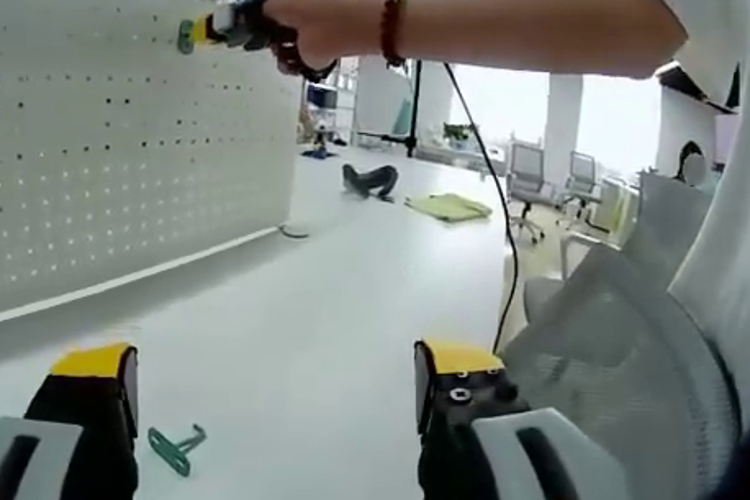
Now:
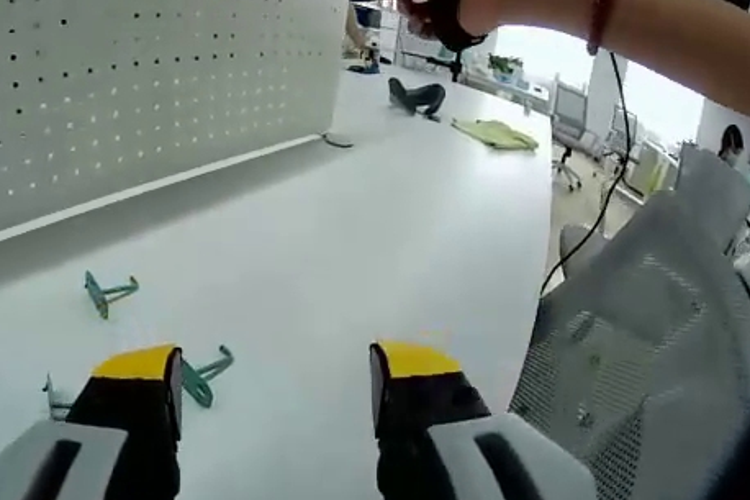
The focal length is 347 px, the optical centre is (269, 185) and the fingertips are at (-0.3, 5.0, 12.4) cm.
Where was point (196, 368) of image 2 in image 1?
[174, 443]
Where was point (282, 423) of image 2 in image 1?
[254, 489]
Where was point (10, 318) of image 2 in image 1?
out of view
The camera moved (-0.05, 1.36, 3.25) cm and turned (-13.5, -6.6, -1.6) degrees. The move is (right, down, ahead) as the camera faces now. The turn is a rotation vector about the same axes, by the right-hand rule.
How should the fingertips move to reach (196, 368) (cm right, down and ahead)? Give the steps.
Match in image 1: (174, 443)
Lens distortion: too large to triangulate
Estimated depth ≈ 20.4 cm
Right of the camera ≈ -4.9 cm
Down from the camera ≈ 12.2 cm
Offset = (right, down, depth) - fingertips = (-4.9, 12.2, 20.4) - (-0.3, 5.0, 12.4) = (-4.6, 7.2, 8.0) cm
If I closed now, would that point be between the fingertips? no
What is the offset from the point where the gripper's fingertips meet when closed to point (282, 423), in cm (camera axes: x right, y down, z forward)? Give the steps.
Match in image 1: (254, 489)
Lens distortion: too large to triangulate
Estimated depth ≈ 17.3 cm
Right of the camera ≈ 0.8 cm
Down from the camera ≈ 14.4 cm
Offset = (right, down, depth) - fingertips = (0.8, 14.4, 17.3) - (-0.3, 5.0, 12.4) = (1.1, 9.4, 4.9) cm
If I closed now, would that point be between the fingertips? no
